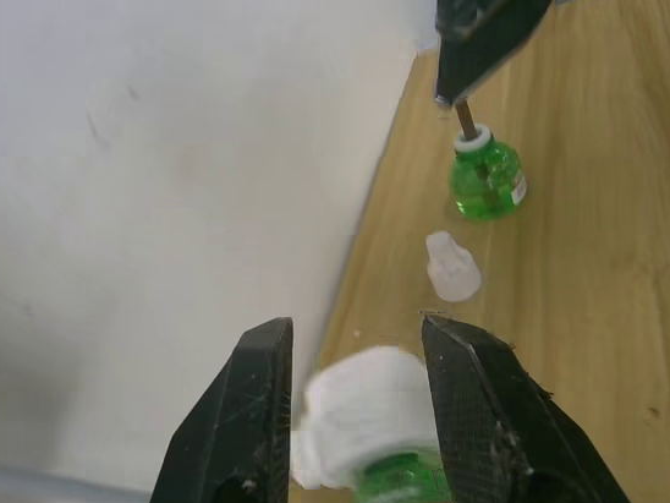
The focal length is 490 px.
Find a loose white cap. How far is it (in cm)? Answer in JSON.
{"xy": [452, 266], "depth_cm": 27.9}
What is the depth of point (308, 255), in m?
0.330
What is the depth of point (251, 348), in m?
0.081
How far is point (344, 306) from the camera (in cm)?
33.7
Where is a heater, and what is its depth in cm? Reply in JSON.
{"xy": [363, 410], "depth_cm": 21.6}
